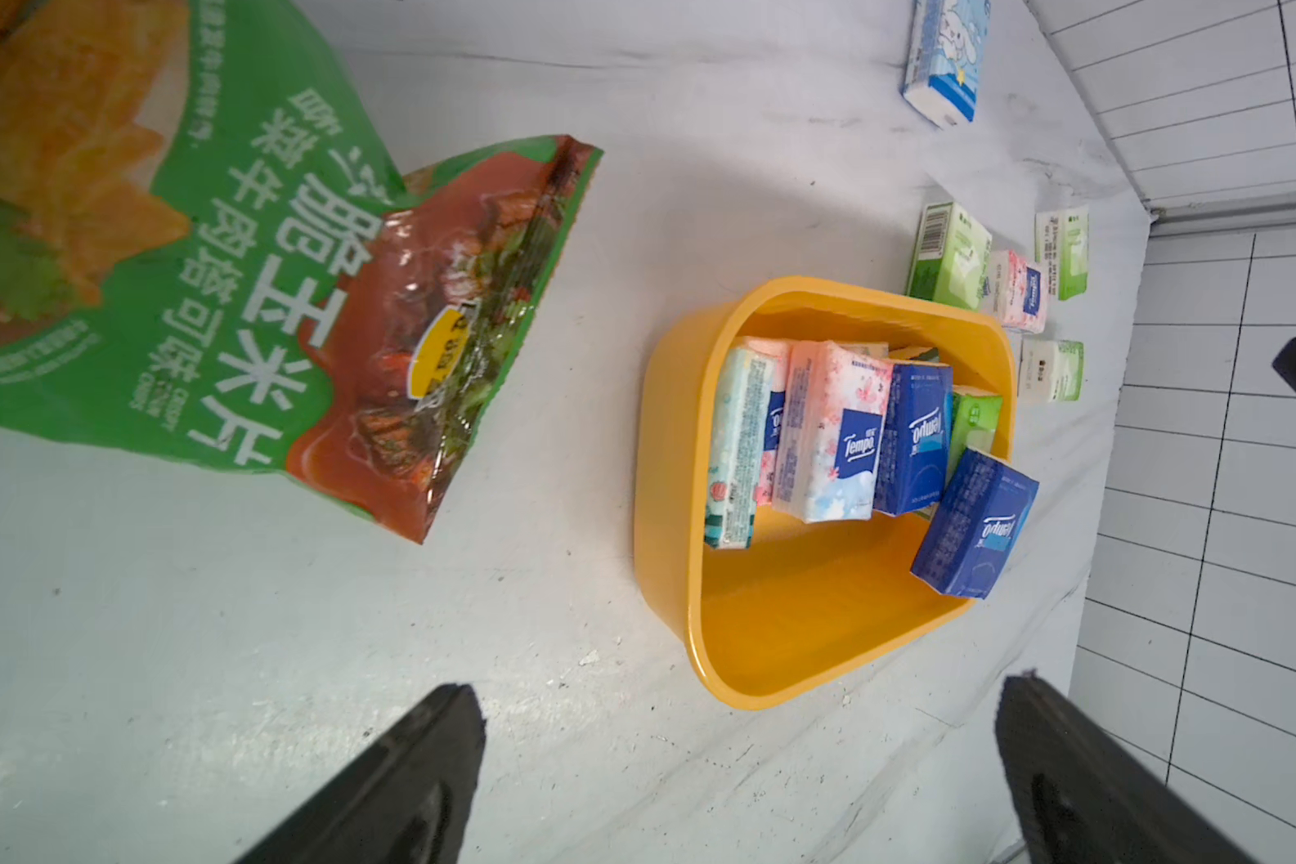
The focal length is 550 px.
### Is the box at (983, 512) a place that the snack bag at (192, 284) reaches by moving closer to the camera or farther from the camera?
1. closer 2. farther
2

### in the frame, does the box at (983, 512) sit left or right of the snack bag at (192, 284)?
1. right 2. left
1

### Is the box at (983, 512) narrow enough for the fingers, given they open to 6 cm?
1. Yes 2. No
1

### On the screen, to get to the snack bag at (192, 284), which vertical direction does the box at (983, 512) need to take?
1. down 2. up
2

